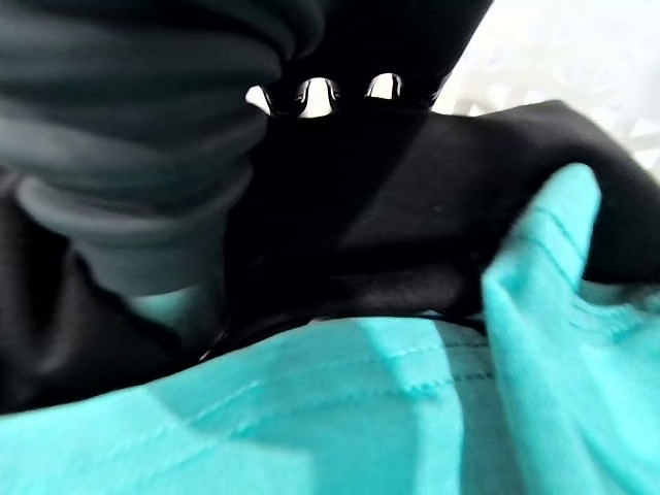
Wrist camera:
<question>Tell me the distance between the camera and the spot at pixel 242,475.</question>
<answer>Maybe 0.064 m.</answer>
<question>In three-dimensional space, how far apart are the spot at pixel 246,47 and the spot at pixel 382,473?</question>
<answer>Somewhere around 0.091 m.</answer>
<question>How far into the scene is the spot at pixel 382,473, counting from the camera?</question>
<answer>Approximately 0.063 m.</answer>
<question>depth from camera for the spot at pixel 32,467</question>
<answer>Roughly 0.065 m.</answer>
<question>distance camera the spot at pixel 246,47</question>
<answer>The depth is 0.070 m.</answer>
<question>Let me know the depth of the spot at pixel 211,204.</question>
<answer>Roughly 0.073 m from the viewpoint.</answer>
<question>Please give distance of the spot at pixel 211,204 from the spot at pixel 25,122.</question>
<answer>0.033 m</answer>
